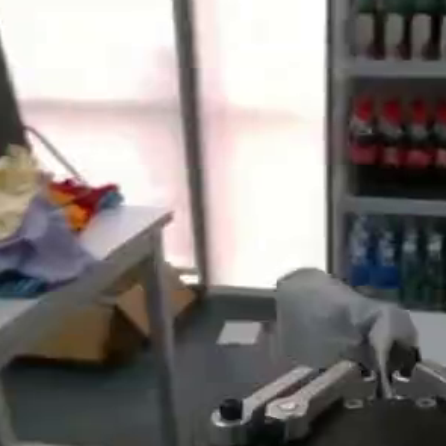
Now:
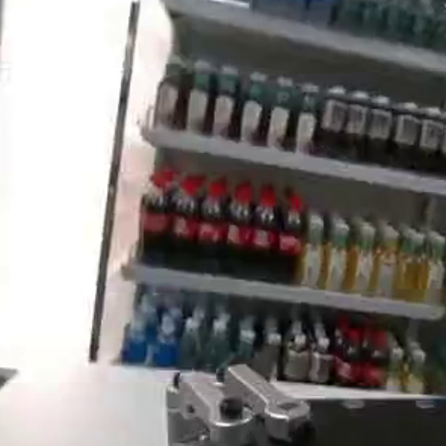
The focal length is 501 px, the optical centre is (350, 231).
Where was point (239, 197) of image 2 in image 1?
[444, 118]
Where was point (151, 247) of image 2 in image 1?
[365, 178]
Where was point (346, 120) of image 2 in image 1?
out of view
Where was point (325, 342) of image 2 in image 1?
out of view
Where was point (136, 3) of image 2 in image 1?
out of view
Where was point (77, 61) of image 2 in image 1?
[258, 0]
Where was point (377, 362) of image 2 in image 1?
out of view
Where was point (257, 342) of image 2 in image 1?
out of view
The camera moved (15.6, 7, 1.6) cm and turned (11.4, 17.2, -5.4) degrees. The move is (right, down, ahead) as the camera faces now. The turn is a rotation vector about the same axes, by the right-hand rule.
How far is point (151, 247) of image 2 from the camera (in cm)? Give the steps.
In image 1: (365, 178)
Lens distortion: small
Without the rotation = (365, 178) rotated by (-11.4, -17.2, 5.4) degrees = (211, 273)
Parallax in x = 211 − 151 = 60 px
Pixels from centre = 211 − 350 = -139 px
Depth = (focal length × move right − pixels from centre × move ahead) / parallax = (501 × 15.6 − (-139) × 1.6) / 60 = (7815.6 − (-222.4)) / 60 = 8038 / 60 = 134.0 cm
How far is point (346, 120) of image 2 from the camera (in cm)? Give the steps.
In image 1: out of view, so can't triangulate
Estimated depth ≈ 138.3 cm
